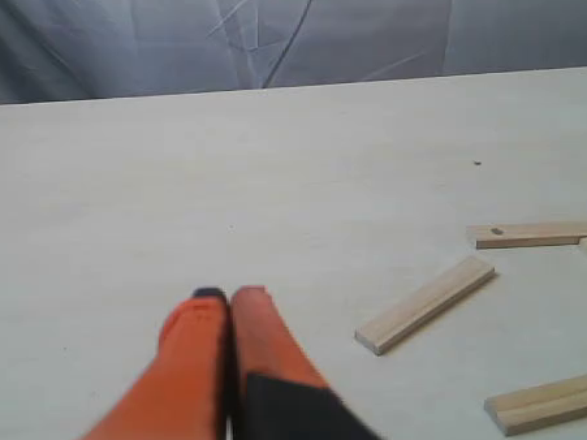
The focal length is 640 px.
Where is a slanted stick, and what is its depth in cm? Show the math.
Location: (426, 305)
Opposite edges: (417, 290), (434, 316)
Apparent size = √((434 - 417)² + (316 - 290)²) = 31 px
Physical size ≈ 1.9 cm
Distance = focal length × physical size / apparent size = 640 × 1.9 / 31 = 39.2 cm
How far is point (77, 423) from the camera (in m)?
0.326
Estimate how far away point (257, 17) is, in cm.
79.4
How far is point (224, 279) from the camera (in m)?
0.419
